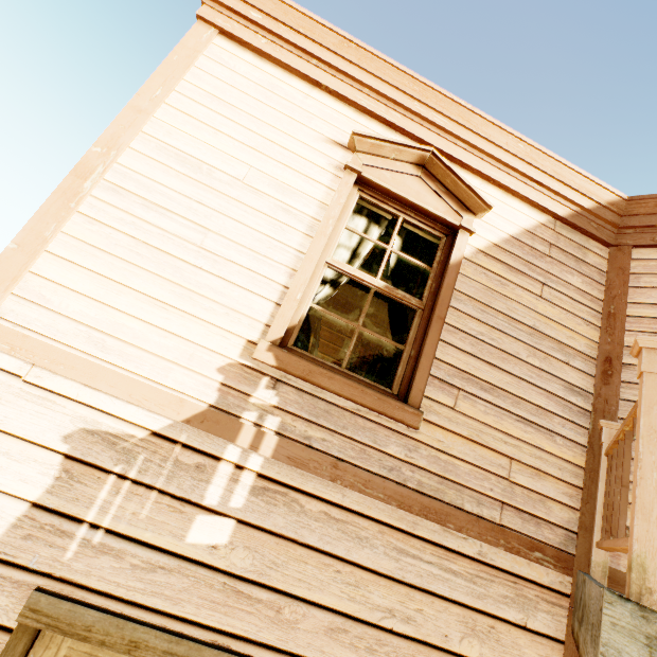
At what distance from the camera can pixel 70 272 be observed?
220cm

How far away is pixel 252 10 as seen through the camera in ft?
9.91

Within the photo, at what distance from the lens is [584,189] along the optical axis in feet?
11.1

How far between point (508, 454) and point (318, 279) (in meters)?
2.00

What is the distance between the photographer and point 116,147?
2477 mm

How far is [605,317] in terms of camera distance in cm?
315

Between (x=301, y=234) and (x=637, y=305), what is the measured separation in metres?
3.13

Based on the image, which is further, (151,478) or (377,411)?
(377,411)

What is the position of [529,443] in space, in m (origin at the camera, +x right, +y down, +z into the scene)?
(1.59, 0.91, 2.66)

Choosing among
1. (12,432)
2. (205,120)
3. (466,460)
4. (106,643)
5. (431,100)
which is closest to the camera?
(106,643)

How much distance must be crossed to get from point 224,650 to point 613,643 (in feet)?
6.00

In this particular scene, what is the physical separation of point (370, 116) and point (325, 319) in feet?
10.8

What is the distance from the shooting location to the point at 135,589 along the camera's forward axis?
1.84m

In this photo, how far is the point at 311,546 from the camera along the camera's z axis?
6.90 ft

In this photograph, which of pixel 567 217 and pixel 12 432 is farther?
pixel 567 217

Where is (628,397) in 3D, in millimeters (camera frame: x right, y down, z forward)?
(2504, 580, 2807)

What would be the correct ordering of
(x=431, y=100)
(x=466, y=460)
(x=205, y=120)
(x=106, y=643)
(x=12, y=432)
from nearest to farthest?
(x=106, y=643) < (x=12, y=432) < (x=466, y=460) < (x=205, y=120) < (x=431, y=100)

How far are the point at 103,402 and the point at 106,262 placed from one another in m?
0.92

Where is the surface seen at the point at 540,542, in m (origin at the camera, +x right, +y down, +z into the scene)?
(1.56, 1.57, 2.47)

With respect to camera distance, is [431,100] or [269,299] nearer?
[269,299]

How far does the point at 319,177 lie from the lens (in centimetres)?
286

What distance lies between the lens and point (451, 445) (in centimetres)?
250

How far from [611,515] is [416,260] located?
2.30 metres
